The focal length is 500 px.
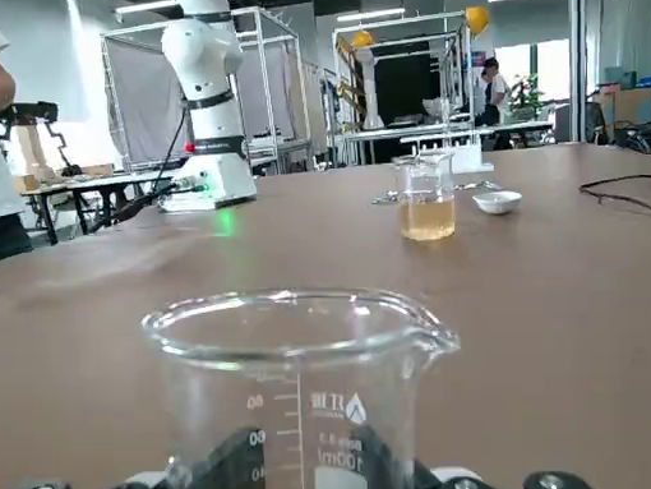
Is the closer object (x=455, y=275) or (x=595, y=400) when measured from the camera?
(x=595, y=400)

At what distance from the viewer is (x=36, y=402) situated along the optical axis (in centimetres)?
31.7

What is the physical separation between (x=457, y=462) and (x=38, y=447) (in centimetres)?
22.0

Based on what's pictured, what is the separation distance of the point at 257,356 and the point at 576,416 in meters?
0.196

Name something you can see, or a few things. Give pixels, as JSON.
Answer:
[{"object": "beaker", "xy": [301, 358]}]

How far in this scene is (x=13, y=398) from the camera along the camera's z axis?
0.327 m

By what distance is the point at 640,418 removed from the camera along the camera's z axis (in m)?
0.227

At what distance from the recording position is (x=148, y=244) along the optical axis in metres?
0.790

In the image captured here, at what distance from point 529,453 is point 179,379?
170 mm

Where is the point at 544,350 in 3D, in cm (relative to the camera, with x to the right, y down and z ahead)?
(13.7, 6.6, 30.2)

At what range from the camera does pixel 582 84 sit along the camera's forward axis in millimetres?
1567

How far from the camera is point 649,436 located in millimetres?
213

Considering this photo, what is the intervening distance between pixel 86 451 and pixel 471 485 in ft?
0.736

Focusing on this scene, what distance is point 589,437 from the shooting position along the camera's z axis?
0.717ft

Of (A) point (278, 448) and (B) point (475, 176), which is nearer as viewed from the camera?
(A) point (278, 448)

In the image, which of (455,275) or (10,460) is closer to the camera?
(10,460)

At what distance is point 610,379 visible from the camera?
26.1 centimetres

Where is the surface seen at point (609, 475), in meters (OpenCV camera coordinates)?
(0.116, 0.094, 0.194)
